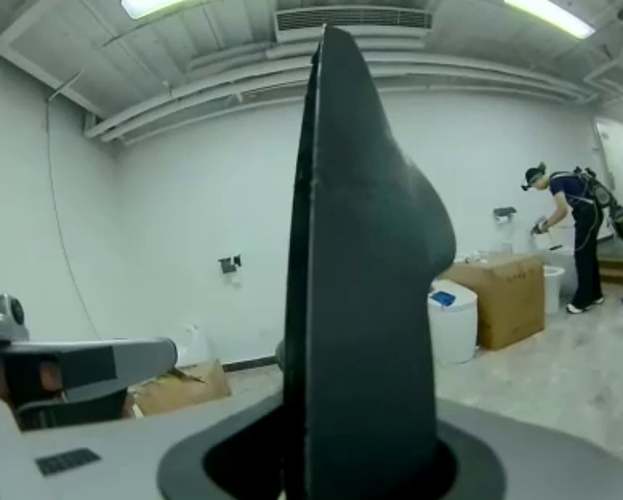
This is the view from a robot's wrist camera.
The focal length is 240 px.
Query: From this vantage point, how far off is pixel [478, 202], in m? Return JSON.
Result: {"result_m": 2.17}
Query: From this vantage point, how far off is pixel [249, 60], in m? Return JSON.
Result: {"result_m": 1.72}
Query: From this vantage point, how far off is pixel [192, 231], in m? Return JSON.
Result: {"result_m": 2.15}
Query: From this vantage point, how far off is pixel [173, 393], in m? Return JSON.
Result: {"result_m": 0.83}
Query: From this vantage point, how far off is pixel [458, 106], in m? Return JSON.
Result: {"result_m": 2.17}
